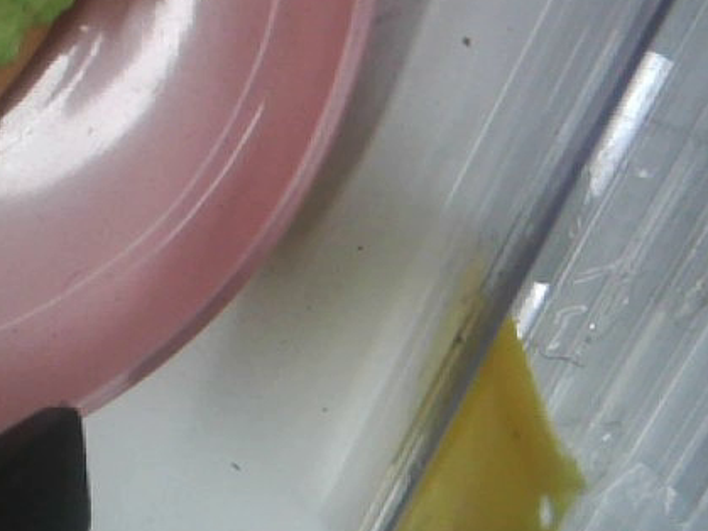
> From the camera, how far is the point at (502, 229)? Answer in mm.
approx. 169 millimetres
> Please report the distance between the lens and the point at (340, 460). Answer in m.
approx. 0.19 metres
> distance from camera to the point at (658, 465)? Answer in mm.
approx. 187 millimetres
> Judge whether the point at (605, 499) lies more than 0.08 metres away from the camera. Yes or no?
yes
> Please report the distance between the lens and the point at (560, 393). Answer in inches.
approx. 7 inches
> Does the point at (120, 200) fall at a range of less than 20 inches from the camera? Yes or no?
yes
